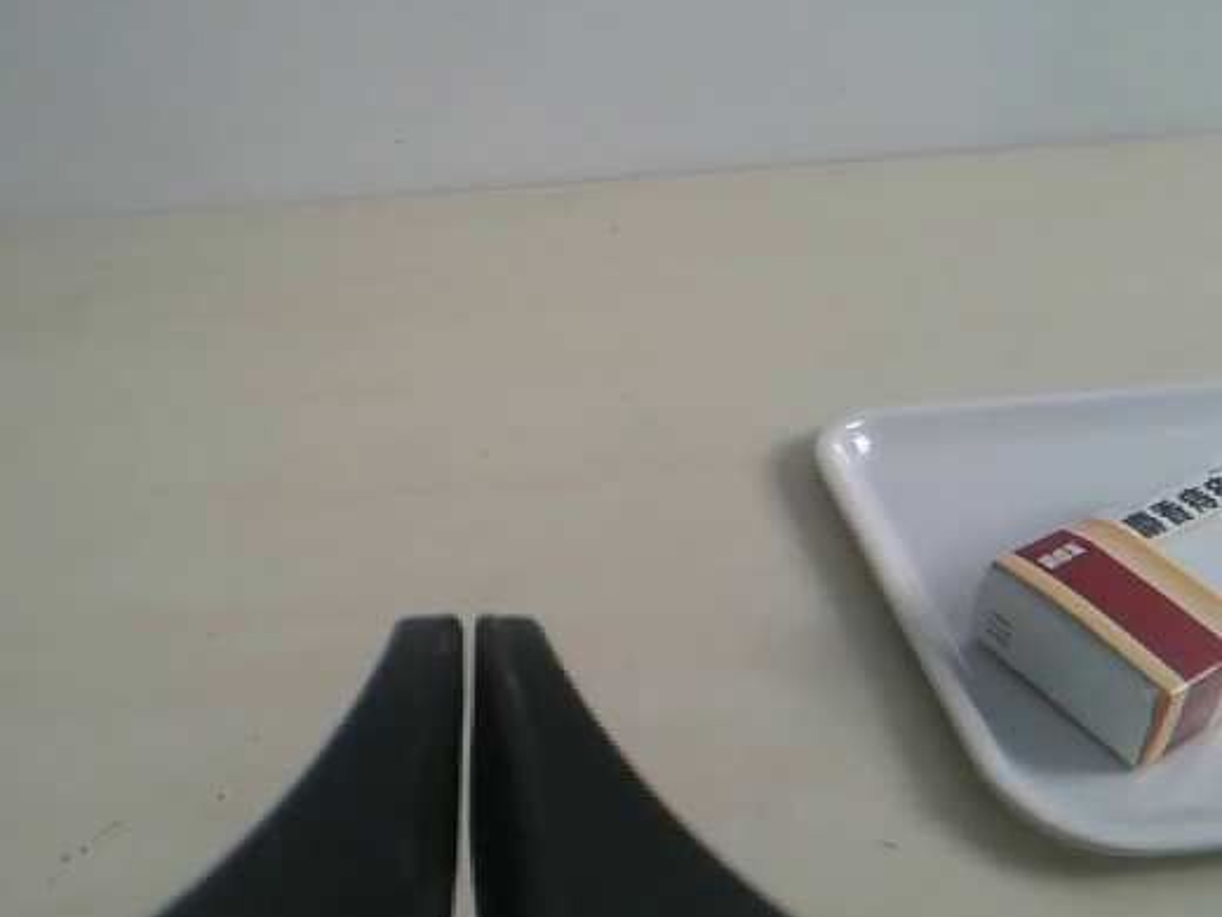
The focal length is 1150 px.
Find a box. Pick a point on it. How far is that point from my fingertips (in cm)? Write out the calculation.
Where the fingertips would meet: at (481, 700), depth ≈ 12.0 cm
Box: at (1105, 610), depth ≈ 31.3 cm
Forward = object depth − fingertip depth = 31.3 − 12.0 = 19.3 cm
Right of the fingertips ≈ 17.0 cm
Down from the fingertips ≈ 2.6 cm
Total distance = √(forward² + right² + down²) = √(19.3² + 17.0² + 2.6²) = 25.9 cm
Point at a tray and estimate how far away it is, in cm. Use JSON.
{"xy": [936, 485], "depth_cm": 42.0}
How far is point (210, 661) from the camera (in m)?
0.373
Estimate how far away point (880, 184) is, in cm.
64.0
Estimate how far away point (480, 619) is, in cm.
37.5
